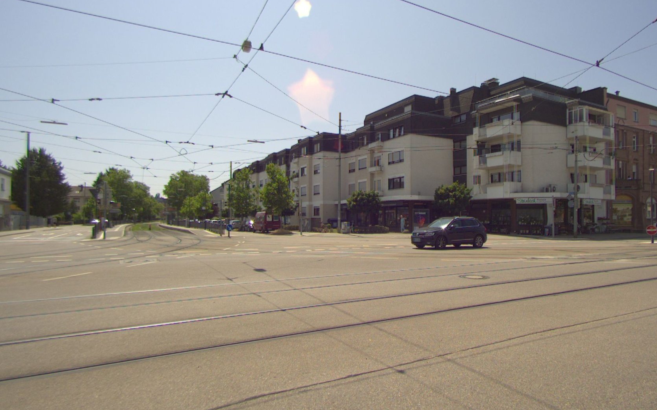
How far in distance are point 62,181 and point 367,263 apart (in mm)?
89531

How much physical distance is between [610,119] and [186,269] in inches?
1708

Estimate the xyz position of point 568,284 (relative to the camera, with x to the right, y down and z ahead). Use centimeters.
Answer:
(515, 164, 804)

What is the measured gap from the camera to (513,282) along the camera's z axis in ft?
27.2

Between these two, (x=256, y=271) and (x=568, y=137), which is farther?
(x=568, y=137)

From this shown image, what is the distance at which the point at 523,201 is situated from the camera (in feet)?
120

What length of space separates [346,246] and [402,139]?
1012 inches

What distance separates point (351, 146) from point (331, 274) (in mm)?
42932

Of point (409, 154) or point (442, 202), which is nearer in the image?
point (442, 202)

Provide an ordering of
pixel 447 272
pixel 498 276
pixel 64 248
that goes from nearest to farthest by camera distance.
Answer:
pixel 498 276, pixel 447 272, pixel 64 248

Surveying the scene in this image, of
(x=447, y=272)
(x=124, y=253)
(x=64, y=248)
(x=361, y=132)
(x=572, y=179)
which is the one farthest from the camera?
(x=361, y=132)

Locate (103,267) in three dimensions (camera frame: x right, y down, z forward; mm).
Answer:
(-6067, 1629, 10830)

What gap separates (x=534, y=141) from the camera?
34.7 meters

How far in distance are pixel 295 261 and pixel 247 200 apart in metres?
47.1

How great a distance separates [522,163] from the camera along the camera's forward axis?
35159 millimetres

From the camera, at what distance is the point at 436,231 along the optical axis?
19.8 meters

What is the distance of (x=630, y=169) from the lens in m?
43.3

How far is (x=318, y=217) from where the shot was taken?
45.5m

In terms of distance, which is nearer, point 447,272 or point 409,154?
point 447,272

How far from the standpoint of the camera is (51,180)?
3134 inches

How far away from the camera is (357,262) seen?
11847 millimetres

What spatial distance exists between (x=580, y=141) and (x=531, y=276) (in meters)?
36.7

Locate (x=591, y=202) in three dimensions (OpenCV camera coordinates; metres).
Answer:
(27.31, -0.29, 38.88)
